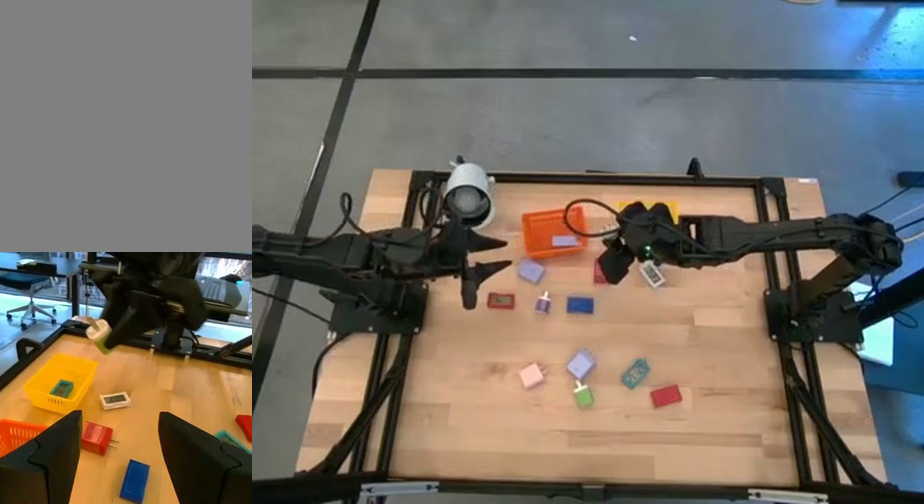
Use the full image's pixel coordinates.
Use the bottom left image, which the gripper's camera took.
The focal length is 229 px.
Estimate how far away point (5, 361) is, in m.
2.20
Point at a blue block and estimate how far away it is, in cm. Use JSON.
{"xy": [136, 478], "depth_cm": 35.1}
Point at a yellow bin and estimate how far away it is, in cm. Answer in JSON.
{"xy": [57, 367], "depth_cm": 57.3}
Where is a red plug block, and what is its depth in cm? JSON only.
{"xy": [98, 436], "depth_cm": 40.2}
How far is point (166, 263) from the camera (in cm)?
27.8
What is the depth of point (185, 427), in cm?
8.6
